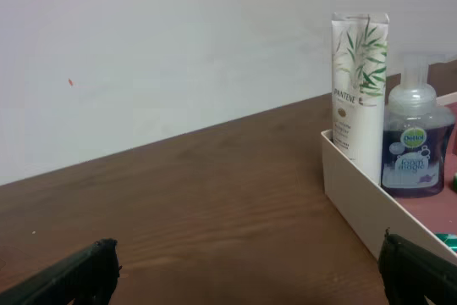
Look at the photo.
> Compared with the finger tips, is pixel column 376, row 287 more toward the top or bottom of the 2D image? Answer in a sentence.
Pixel column 376, row 287 is nearer the bottom of the 2D image than the finger tips.
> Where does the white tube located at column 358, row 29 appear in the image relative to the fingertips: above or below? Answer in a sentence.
The white tube located at column 358, row 29 appears above the fingertips in the image.
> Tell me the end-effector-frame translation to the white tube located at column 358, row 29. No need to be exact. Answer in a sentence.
That's 95 millimetres to the right, 65 millimetres up and 178 millimetres forward.
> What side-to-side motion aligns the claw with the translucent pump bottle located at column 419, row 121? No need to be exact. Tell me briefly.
174 millimetres to the right, more or less.
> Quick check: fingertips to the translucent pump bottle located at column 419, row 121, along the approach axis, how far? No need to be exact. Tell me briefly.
186 millimetres ahead.
